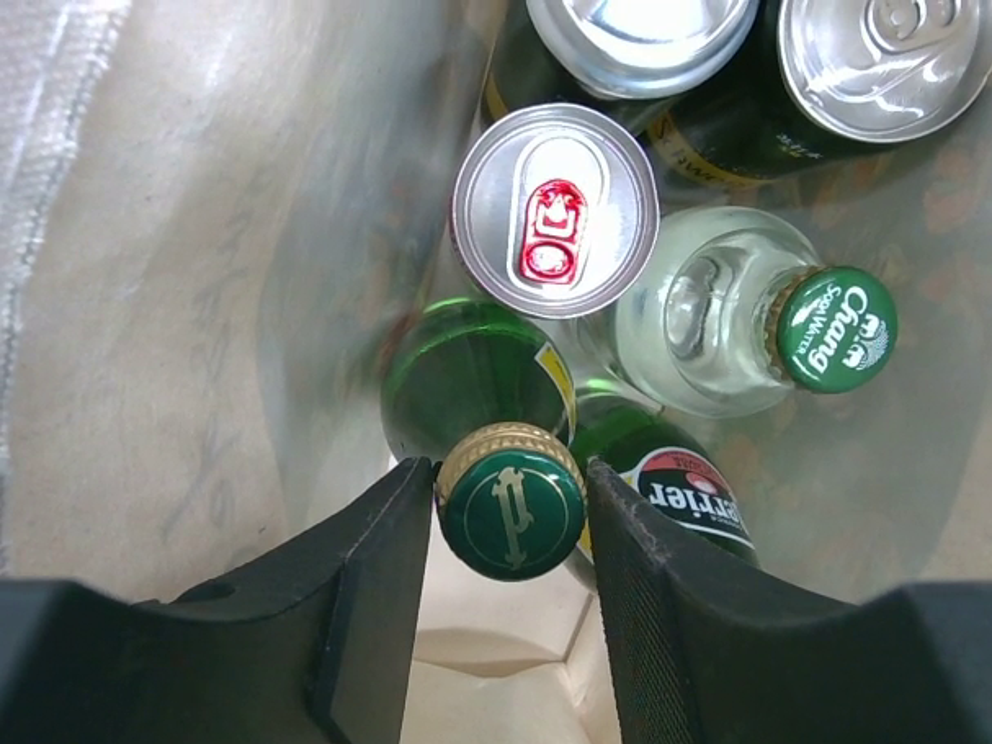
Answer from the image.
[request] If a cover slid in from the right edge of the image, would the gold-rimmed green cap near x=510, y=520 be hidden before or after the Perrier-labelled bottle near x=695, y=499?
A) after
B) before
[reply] A
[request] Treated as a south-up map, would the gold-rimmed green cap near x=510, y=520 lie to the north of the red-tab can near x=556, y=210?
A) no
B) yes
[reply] B
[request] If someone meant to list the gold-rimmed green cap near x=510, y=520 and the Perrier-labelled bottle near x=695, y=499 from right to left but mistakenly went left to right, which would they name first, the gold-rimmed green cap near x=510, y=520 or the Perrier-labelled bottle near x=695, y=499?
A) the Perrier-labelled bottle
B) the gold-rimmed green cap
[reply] B
